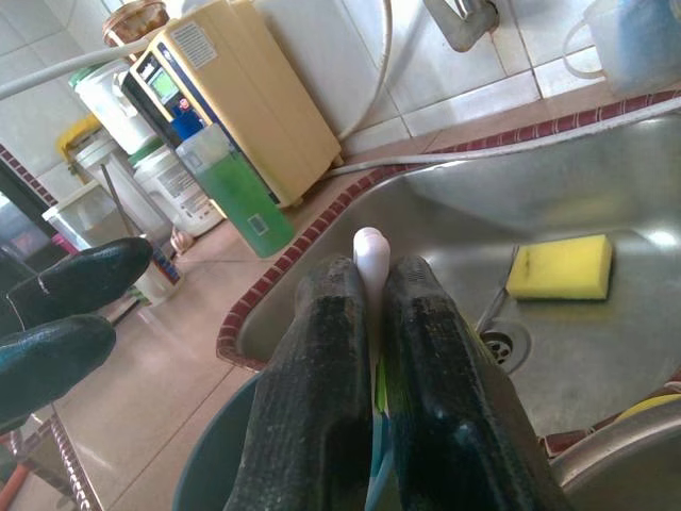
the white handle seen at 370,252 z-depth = 9 centimetres.
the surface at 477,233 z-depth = 54 centimetres.
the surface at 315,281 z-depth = 8 centimetres.
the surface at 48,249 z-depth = 99 centimetres.
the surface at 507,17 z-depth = 44 centimetres.
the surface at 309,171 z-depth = 63 centimetres.
